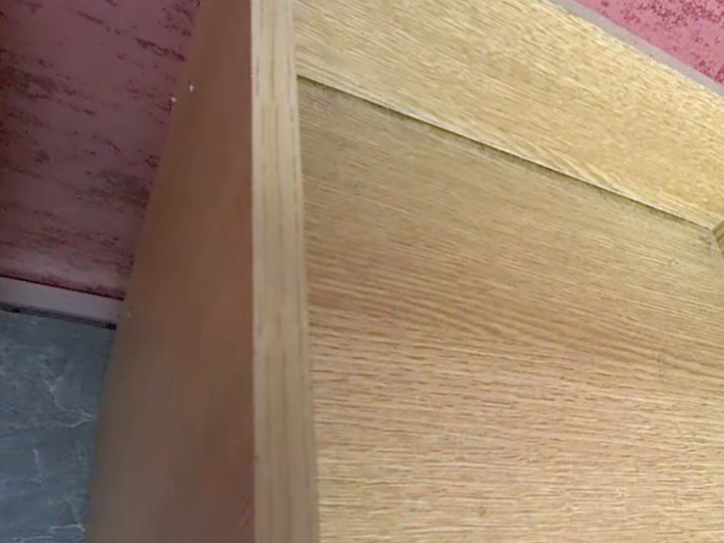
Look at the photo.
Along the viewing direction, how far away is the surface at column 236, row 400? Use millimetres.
151

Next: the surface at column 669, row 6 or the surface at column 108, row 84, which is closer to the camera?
surface at column 669, row 6

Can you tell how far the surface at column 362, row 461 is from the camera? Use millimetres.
226

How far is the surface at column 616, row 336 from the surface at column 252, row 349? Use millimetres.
222

